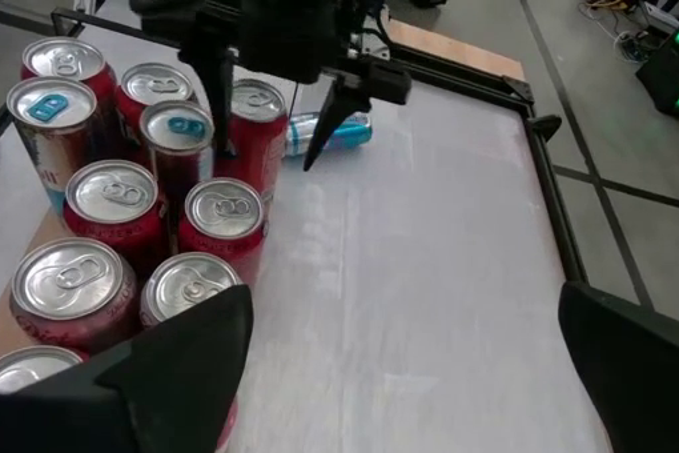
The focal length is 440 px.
In a left-to-right mirrored copy of this picture, which half holds the red can at <113, 199>: left or right?
Right.
On a centred gripper, which side is a bumper pad against the red can at <113, 199> least needed, left or right?
Right.
Suppose a half-photo thumbnail must include the silver can at <29, 364>. Which half, left or right, should it show?
Left.
